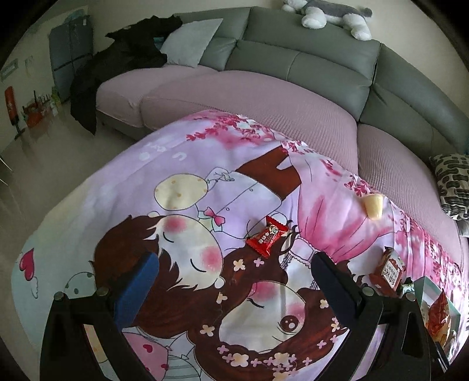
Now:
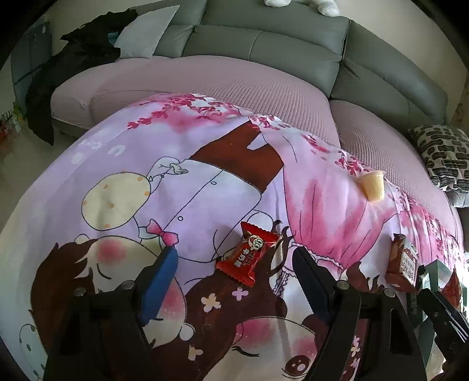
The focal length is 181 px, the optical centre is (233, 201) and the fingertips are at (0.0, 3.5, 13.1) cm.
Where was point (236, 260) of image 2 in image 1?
[259, 239]
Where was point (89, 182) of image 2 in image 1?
[159, 176]
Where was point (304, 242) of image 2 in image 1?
[306, 237]
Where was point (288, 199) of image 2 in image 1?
[300, 207]
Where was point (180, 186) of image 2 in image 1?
[228, 189]
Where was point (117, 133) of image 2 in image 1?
[178, 142]
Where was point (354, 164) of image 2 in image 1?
[362, 187]
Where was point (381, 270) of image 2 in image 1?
[367, 271]
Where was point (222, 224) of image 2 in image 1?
[254, 217]
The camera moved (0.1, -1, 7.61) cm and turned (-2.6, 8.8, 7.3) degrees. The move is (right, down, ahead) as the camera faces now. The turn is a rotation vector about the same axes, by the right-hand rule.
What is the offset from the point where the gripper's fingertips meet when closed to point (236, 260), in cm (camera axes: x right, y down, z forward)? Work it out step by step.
Same point in image 1: (259, 239)
Lens distortion: small
Corrected for the turn = (259, 239) rotated by (2.6, -8.8, -7.3) degrees = (235, 228)
Disparity in y = 228 - 260 = -32 px
Pixels from centre = 228 - 201 = 27 px
Depth = (focal length · move down - pixels from centre · move ahead) / disparity = (181 · (-1) - 27 · 7.61) / (-32) = (-181 - 205.47) / (-32) = -386.47 / (-32) = 12.1 cm
Right of the camera ≈ 0.2 cm
Down from the camera ≈ 4.1 cm
Offset = (right, down, depth) - fingertips = (0.2, 4.1, 12.1) - (0.0, 3.5, 13.1) = (0.2, 0.6, -1.0) cm
Between the fingers? yes
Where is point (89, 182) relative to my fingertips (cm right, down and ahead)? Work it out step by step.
Same point in image 1: (159, 176)
Lens distortion: too large to triangulate
Depth ≈ 13.6 cm
Right of the camera ≈ -14.3 cm
Down from the camera ≈ -2.0 cm
Offset = (right, down, depth) - fingertips = (-14.3, -2.0, 13.6) - (0.0, 3.5, 13.1) = (-14.3, -5.5, 0.5) cm
Between the fingers? no
